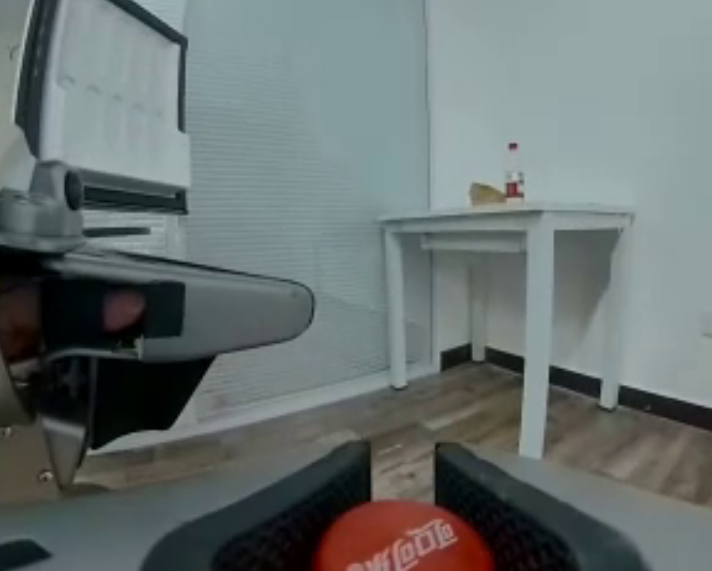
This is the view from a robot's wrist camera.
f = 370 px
the spot at pixel <451, 329> depth (from camera) (meters): 1.8
the spot at pixel <352, 381> range from camera (meters): 1.6
straight-line distance the spot at pixel <678, 149> to the spot at pixel <369, 273> (meters): 1.3
depth order the spot at pixel <236, 438> vs the spot at pixel <369, 273> - farther: spot at pixel <369, 273>
range to the spot at pixel <470, 438> (meters): 1.2
Euclidean the spot at pixel <236, 438>–the spot at pixel <470, 438> (meters): 0.8
lens-to-spot at pixel <678, 149> distance (meters): 0.9
